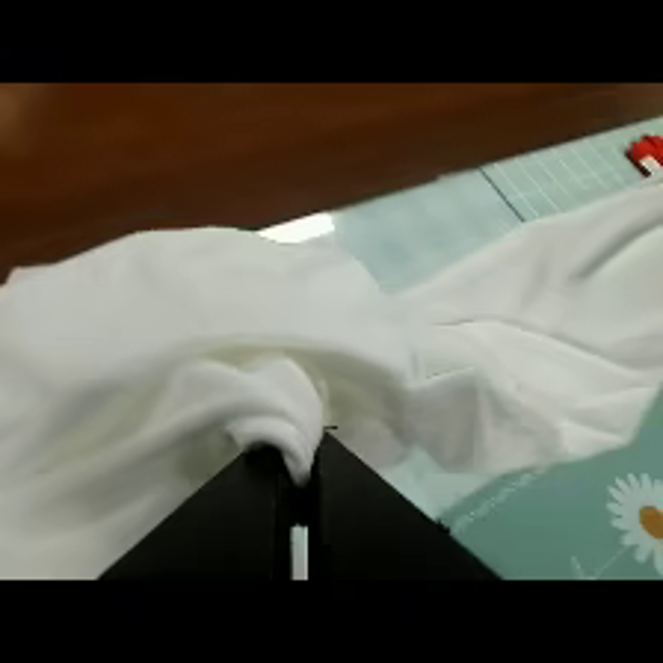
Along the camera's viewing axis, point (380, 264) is 80.6 cm out.
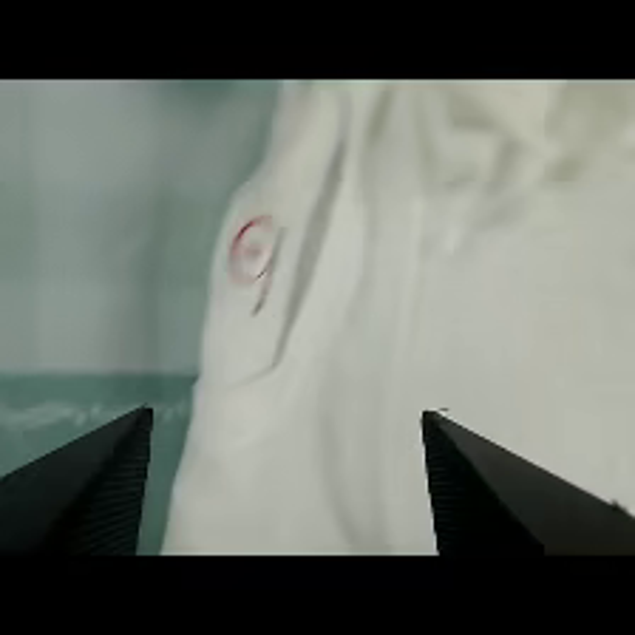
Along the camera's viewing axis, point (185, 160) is 24.8 cm out.
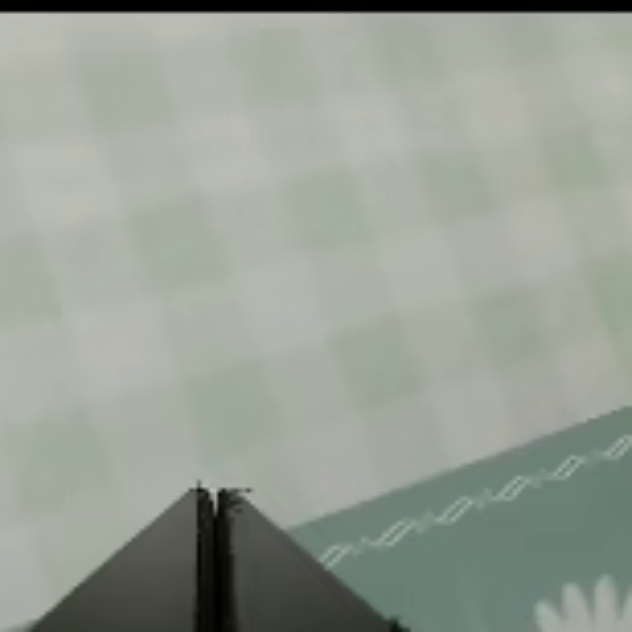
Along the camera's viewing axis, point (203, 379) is 42.3 cm out.
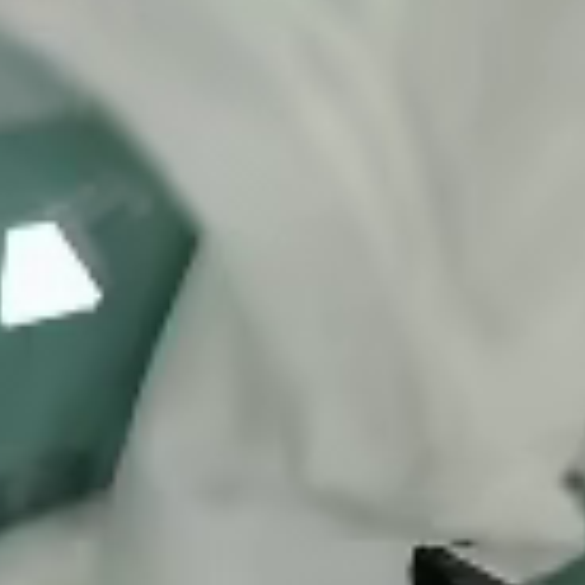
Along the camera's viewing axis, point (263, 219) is 27.5 cm out.
